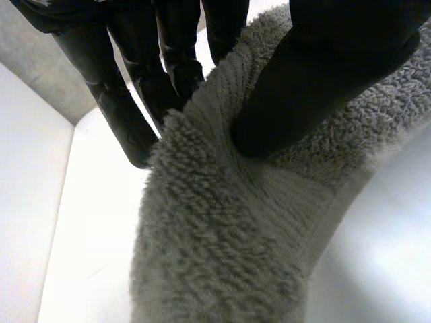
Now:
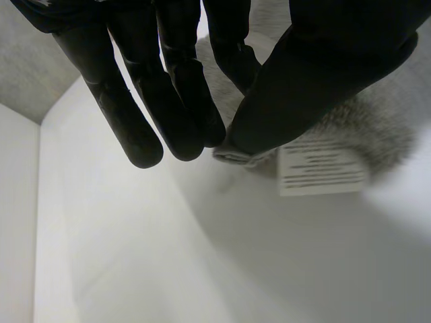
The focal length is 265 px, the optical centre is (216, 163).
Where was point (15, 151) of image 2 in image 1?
[50, 146]
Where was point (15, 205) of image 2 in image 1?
[41, 195]
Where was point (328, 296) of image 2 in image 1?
out of view
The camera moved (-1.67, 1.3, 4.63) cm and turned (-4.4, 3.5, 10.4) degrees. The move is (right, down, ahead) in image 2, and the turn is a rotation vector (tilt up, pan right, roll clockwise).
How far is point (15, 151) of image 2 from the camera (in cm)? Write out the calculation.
In image 1: (50, 146)
Lens distortion: small
With the camera's turn undone = (50, 146) rotated by (4.4, -3.5, -10.4) degrees = (24, 158)
Parallax in x = 24 − 15 = 9 px, too small to triangulate
Depth ≈ 48.3 cm
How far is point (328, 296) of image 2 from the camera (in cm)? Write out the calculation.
In image 1: out of view, so can't triangulate
Depth ≈ 13.8 cm
